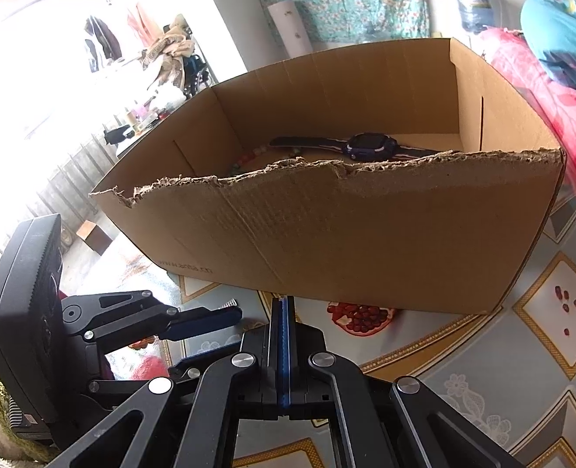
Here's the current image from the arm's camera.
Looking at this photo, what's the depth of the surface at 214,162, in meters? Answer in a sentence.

The surface at 214,162 has a depth from the camera of 0.322 m.

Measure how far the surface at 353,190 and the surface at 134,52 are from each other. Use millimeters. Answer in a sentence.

From the surface at 353,190 to the surface at 134,52 it is 2677 mm.

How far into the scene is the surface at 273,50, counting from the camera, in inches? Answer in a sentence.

Relative to the camera, the surface at 273,50 sits at a depth of 68.7 in.

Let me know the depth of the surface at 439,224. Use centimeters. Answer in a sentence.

From the lens, the surface at 439,224 is about 8.8 cm away.

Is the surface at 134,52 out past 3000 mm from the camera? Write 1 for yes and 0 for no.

0

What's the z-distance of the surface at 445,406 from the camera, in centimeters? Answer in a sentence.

In this image, the depth of the surface at 445,406 is roughly 5.3 cm.

